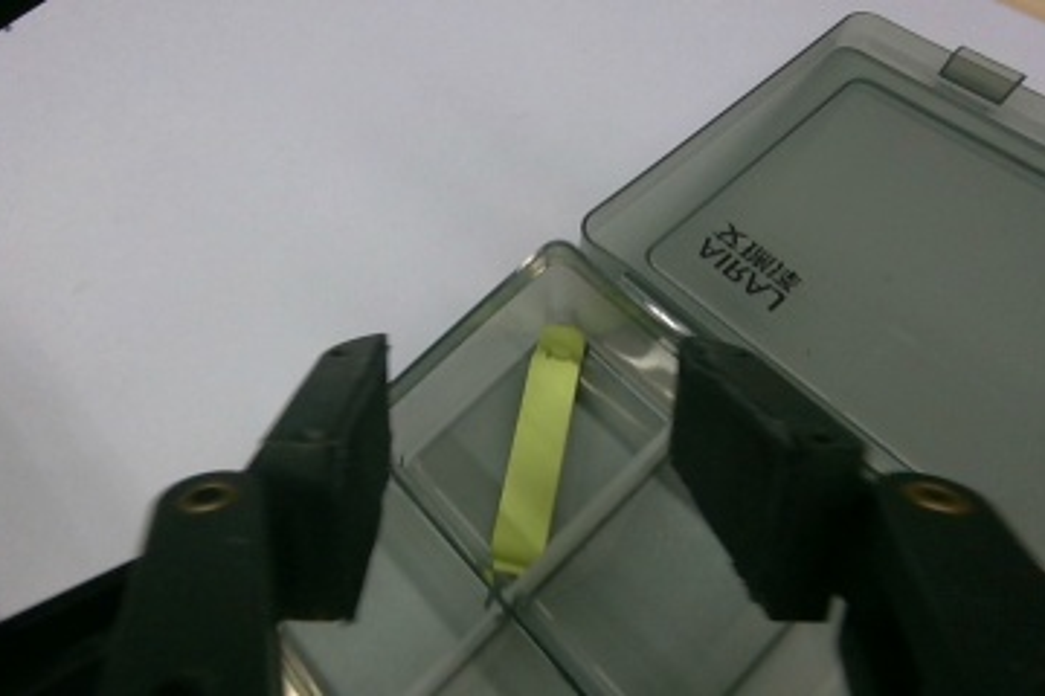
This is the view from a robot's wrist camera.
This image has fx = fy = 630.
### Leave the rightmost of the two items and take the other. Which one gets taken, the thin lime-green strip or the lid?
The thin lime-green strip

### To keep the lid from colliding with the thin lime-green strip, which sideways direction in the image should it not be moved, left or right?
Left

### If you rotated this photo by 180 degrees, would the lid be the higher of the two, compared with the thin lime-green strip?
No

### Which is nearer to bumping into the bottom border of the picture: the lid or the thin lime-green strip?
The thin lime-green strip

